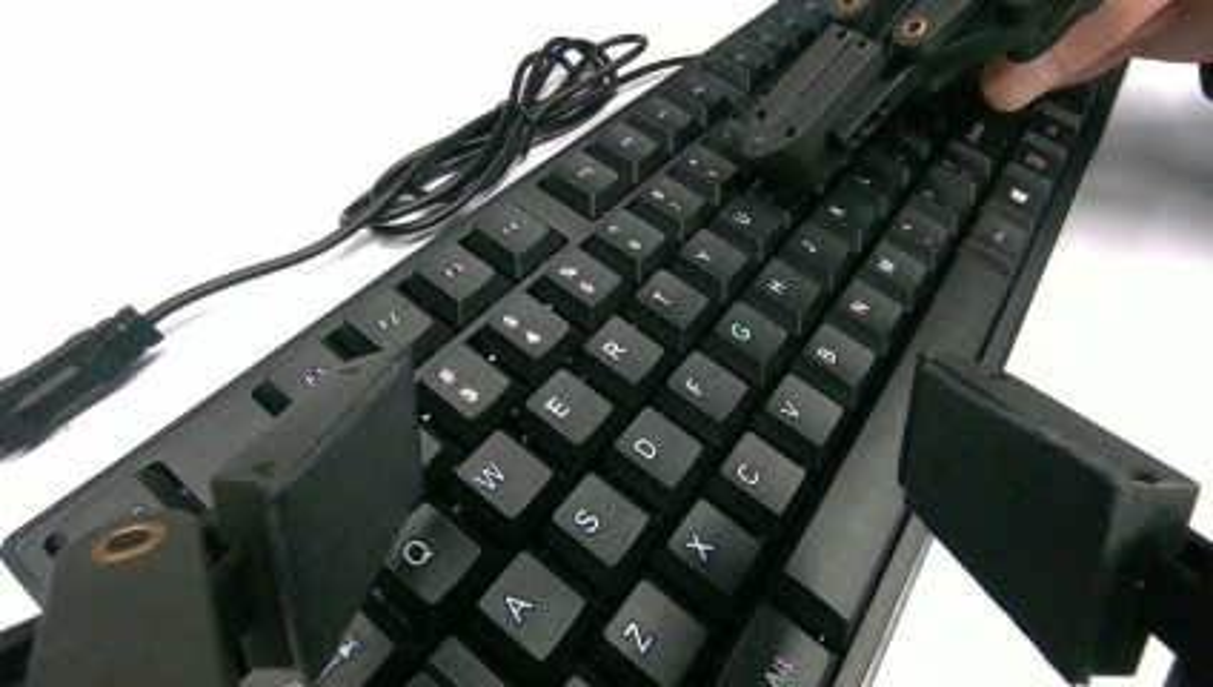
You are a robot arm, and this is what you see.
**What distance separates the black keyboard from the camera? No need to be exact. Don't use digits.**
One hundred thirty-three millimetres.

